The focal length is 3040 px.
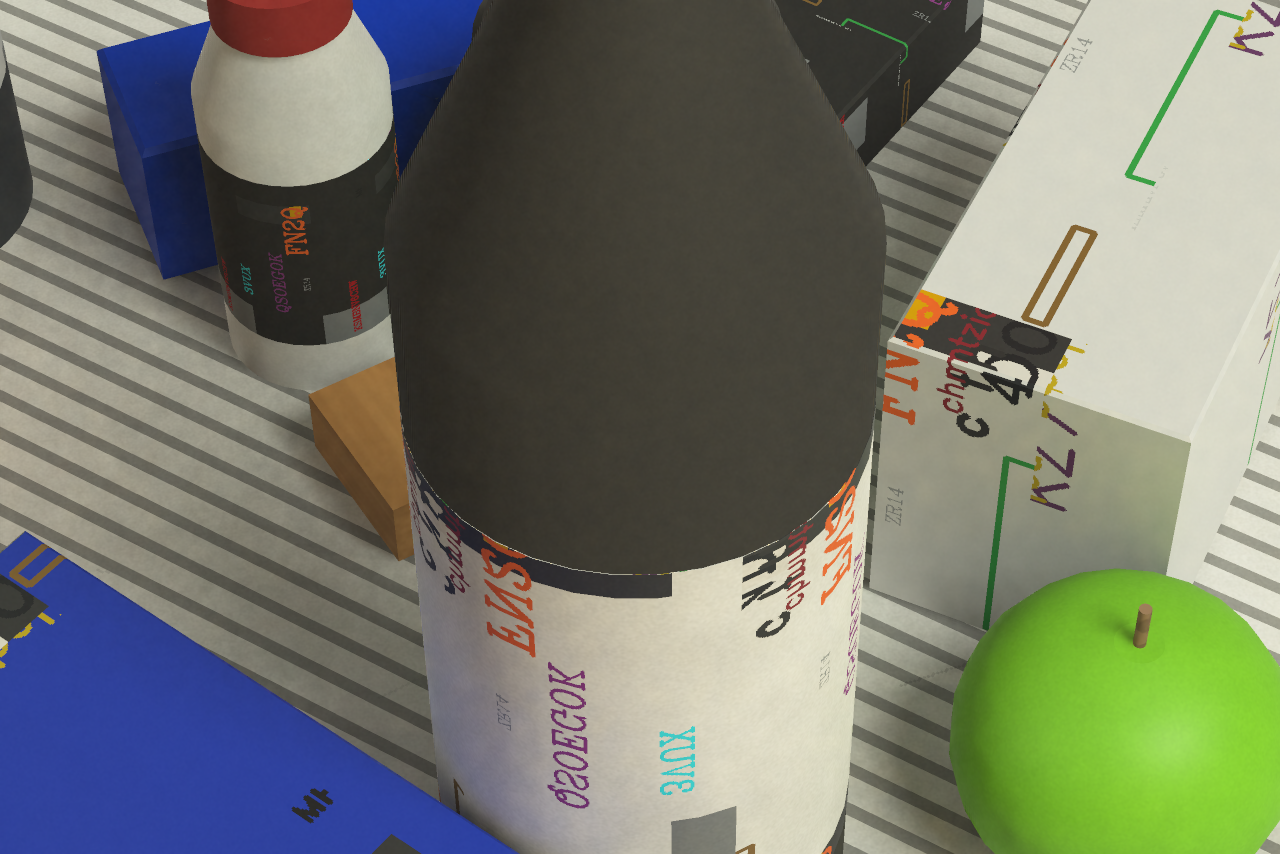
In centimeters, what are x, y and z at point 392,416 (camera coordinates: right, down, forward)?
(-5.4, -0.2, 66.1)

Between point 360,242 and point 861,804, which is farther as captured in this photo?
point 360,242

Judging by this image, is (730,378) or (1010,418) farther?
(1010,418)

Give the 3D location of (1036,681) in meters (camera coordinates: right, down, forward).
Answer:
(0.074, 0.047, 0.564)

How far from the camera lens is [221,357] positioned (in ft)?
2.286

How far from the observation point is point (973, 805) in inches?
22.73

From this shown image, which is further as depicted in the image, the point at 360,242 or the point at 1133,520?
the point at 360,242

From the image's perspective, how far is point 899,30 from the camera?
2.388 ft

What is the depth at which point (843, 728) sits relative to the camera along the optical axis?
1.740 feet

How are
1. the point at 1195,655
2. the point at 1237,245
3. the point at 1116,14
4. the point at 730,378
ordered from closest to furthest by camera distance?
the point at 730,378 → the point at 1195,655 → the point at 1237,245 → the point at 1116,14

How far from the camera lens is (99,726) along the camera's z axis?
0.542 metres

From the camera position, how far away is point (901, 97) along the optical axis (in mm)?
736

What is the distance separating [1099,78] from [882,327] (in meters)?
0.089

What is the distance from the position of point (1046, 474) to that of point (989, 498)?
0.017m

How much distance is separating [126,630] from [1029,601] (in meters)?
0.171

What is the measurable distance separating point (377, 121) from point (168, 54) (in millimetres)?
83

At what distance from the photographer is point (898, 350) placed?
0.592m

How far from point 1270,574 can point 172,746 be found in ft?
0.810

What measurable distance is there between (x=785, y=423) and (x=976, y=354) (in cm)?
15.0

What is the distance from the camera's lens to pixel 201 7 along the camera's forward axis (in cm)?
77.9

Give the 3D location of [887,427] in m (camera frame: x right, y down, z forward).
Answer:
(0.050, 0.000, 0.610)

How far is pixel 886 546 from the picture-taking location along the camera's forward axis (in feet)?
2.088

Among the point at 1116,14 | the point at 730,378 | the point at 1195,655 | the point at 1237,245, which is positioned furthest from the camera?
the point at 1116,14
